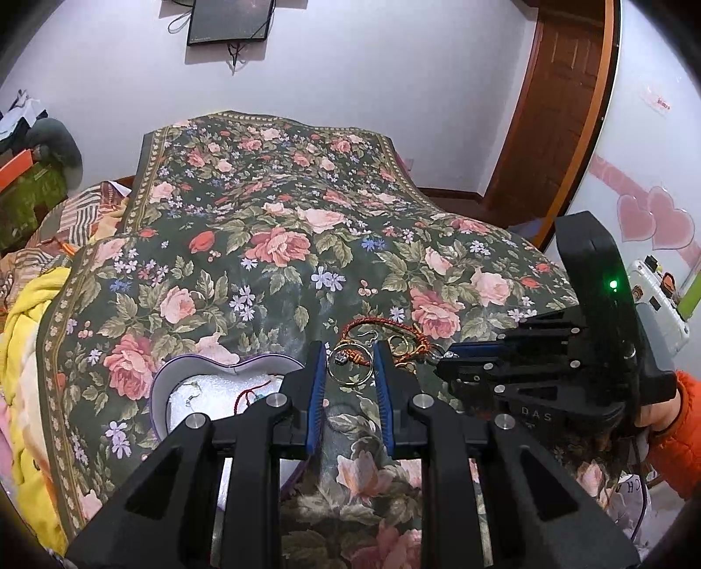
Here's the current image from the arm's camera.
Is the separation between point <556, 191> and the camera under 130 in?
=> Yes
Which of these is closer to the viewer: the heart-shaped purple box near <175, 381> or point <456, 116>?
=> heart-shaped purple box near <175, 381>
need distance point <556, 191> to the heart-shaped purple box near <175, 381>
[inches] Digits only.
=> 81.0
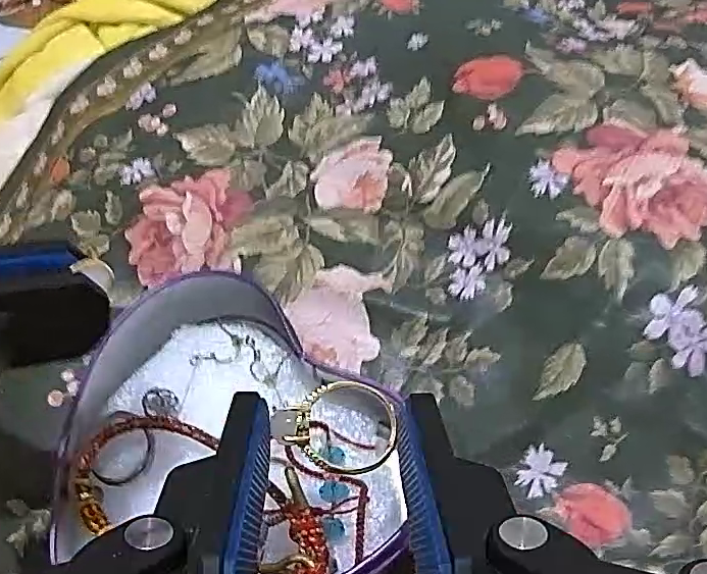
Is the separation between point <554, 226> and the camera under 18 in?
=> Yes
Which of these is closer to the viewer: point <49, 96> or the floral blanket near <702, 219>?
=> floral blanket near <702, 219>
need distance the floral blanket near <702, 219> to point <49, 96>
[inches] Digits only.
=> 13.7
